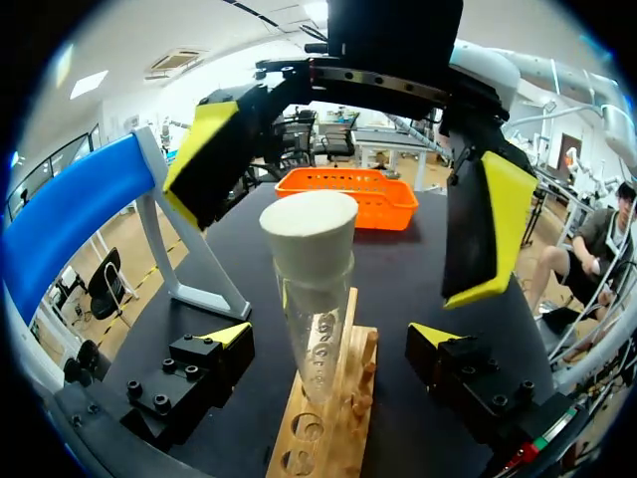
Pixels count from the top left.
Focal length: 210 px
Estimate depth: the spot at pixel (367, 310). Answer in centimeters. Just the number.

28.4

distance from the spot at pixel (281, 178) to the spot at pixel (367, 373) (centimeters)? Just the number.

148.6

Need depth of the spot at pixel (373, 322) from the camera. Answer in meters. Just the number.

0.268

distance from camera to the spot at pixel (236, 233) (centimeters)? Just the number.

44.3

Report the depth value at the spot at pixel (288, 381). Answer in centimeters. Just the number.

20.4

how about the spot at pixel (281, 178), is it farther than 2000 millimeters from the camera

no

